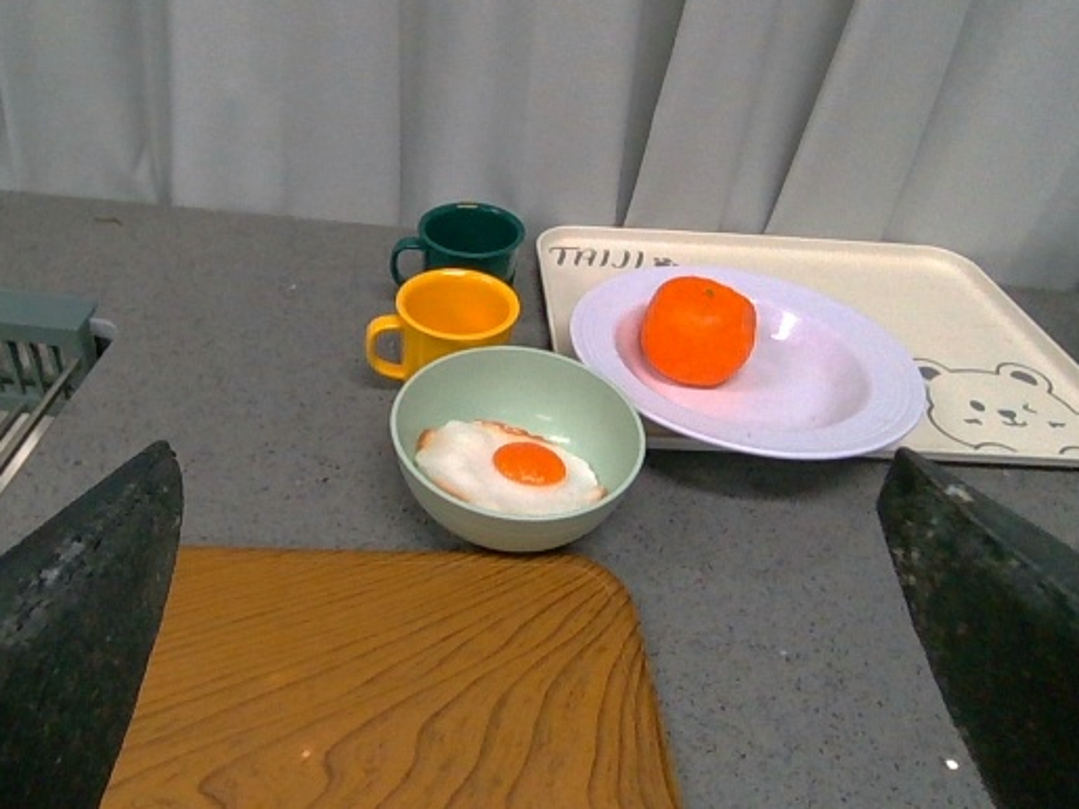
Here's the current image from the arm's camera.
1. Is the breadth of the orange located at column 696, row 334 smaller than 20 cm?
yes
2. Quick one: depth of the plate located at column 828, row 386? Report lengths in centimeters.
57.2 cm
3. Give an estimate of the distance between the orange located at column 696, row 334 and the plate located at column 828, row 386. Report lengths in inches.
4.5 in
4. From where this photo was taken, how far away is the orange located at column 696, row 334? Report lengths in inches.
21.1 in
